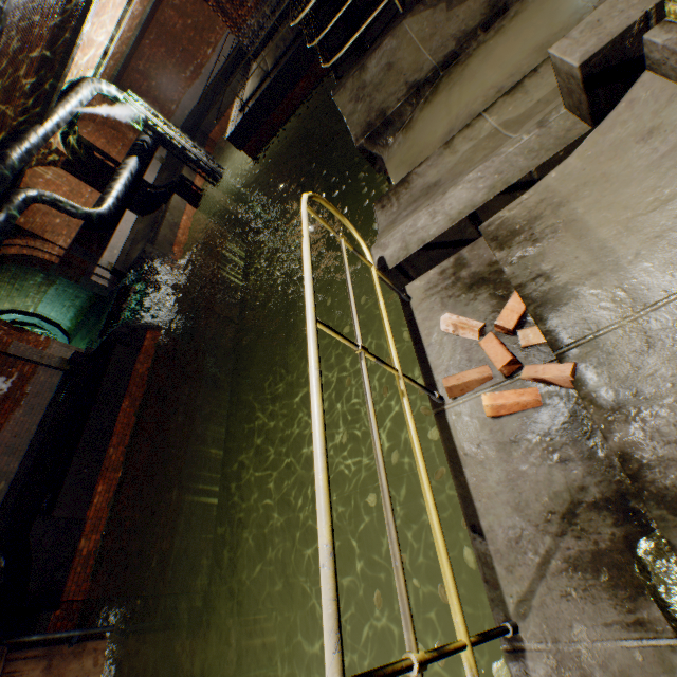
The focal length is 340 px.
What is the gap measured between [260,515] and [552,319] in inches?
418

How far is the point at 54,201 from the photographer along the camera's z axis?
37.1 ft

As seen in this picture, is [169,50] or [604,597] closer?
[604,597]

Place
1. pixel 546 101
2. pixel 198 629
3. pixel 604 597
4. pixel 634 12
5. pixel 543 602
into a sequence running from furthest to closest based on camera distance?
pixel 198 629 > pixel 546 101 > pixel 634 12 > pixel 543 602 > pixel 604 597

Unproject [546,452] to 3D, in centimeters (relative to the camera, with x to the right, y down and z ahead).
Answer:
(115, 63, 187)

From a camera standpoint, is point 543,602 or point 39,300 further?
point 39,300

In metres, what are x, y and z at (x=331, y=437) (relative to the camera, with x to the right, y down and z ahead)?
(-0.21, 3.01, 10.30)

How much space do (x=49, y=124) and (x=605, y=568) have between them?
50.4 ft

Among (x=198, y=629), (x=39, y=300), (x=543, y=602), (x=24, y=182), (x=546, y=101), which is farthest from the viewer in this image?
(x=39, y=300)

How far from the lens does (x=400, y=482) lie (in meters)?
7.99

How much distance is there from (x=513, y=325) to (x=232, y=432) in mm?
11879

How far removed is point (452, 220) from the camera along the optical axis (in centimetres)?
270

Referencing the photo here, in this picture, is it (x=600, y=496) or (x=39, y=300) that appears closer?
(x=600, y=496)

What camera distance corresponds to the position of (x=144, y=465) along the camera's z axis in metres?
9.82

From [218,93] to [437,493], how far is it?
82.8 feet

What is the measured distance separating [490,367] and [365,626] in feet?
26.0

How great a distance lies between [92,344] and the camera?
15.6 m

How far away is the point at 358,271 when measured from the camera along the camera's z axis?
12.9 metres

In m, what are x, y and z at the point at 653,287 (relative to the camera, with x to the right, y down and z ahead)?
(1.60, -0.26, 1.72)

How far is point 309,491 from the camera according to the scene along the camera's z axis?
384 inches

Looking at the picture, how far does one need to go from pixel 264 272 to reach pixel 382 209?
46.2ft

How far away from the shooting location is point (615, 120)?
6.88 ft

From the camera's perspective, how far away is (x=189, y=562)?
31.2 ft
